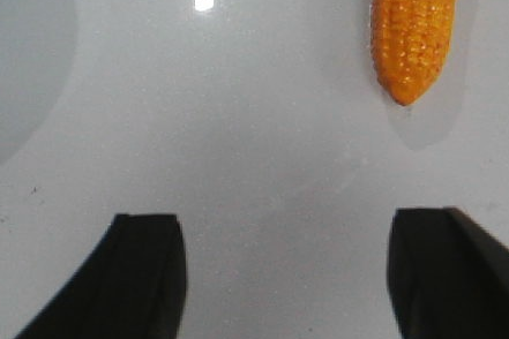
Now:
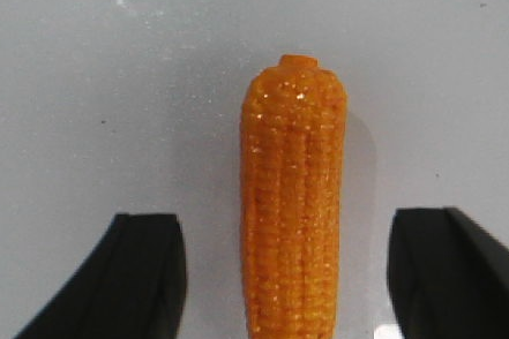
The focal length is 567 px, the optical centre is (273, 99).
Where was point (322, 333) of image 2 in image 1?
[439, 45]
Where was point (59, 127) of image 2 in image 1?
out of view
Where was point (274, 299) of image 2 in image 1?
[403, 8]
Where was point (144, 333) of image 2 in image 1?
on the gripper
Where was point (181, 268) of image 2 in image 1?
on the gripper
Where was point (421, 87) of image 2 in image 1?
out of view
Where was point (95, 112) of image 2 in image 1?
out of view
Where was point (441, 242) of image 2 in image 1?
on the gripper
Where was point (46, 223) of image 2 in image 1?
out of view
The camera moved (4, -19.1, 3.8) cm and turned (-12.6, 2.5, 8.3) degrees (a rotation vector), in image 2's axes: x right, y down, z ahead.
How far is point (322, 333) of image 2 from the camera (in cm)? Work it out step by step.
Same point in image 1: (439, 45)
Lens distortion: small
Without the rotation = (439, 45) rotated by (12.6, -2.5, -8.3) degrees = (401, -107)
Disparity in y = -107 − 333 = -440 px
Pixels from centre = -107 − 99 = -206 px
Depth = (focal length × move down − pixels from centre × move ahead) ÷ disparity = (567 × (-19.1) − (-206) × 3.8) ÷ (-440) = (-10829.7 − (-782.8)) ÷ (-440) = -10046.9 ÷ (-440) = 22.8 cm
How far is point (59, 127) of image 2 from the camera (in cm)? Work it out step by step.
Same point in image 1: out of view, so can't triangulate
Estimated depth ≈ 28.1 cm
